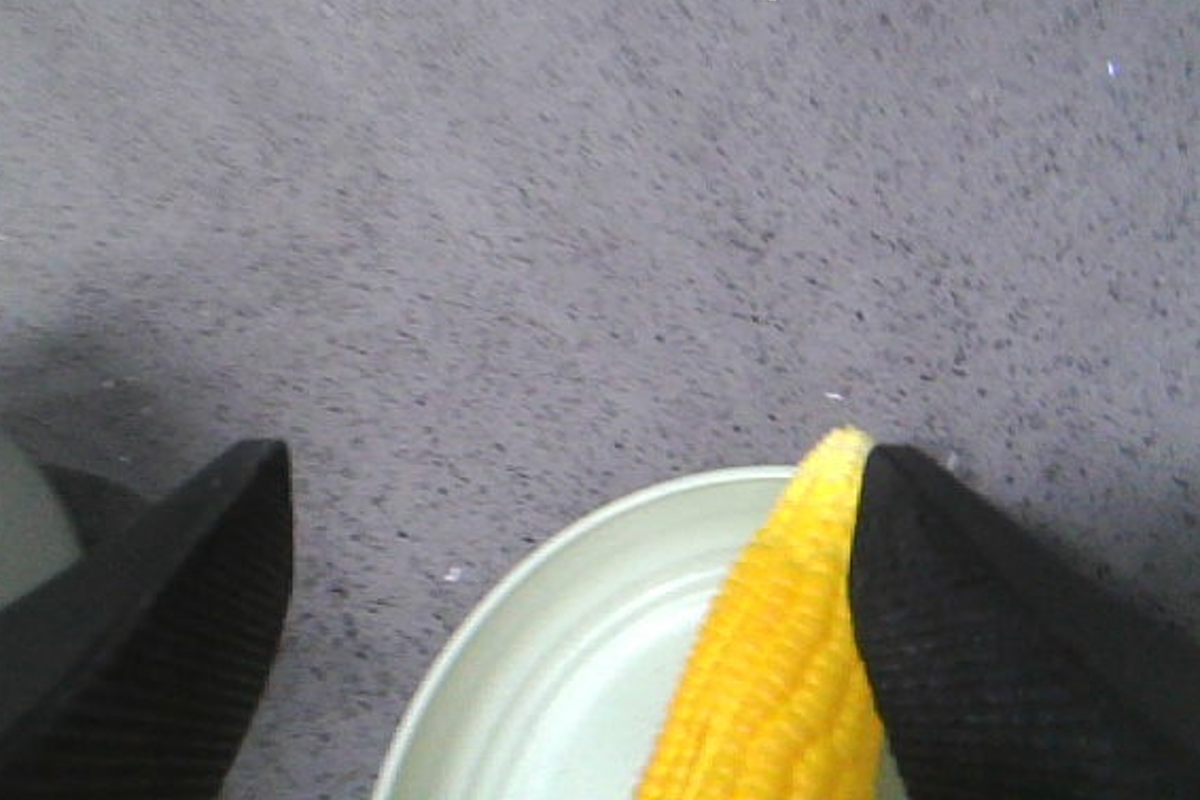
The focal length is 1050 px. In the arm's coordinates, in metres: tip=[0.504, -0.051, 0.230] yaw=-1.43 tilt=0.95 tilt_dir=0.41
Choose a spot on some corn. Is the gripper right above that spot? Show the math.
Corn: at (772, 716)
Spot straight below the gripper: (771, 693)
Gap right in the picture ≈ -0.001 m
Gap up in the picture ≈ -0.004 m
Picture right, in the arm's axes = (cos(yaw), sin(yaw)) = (cos(-1.43), sin(-1.43)) = (0.140, -0.990)
Picture up, in the arm's axes = (-sin(yaw), cos(yaw)) = (0.990, 0.140)
Move = gap right * picture right + gap up * picture up = -0.001 * (0.140, -0.990) + (-0.004) * (0.990, 0.140) = (-0.004, 0.000) m
New position = tip + move = (0.504, -0.051) + (-0.004, 0.000) = (0.500, -0.051) m
Distance to move = sqrt((-0.004)^2 + 0.000^2) = 0.004 m
Lined up (within 0.02 m)? 0.004 < 0.02, so yes
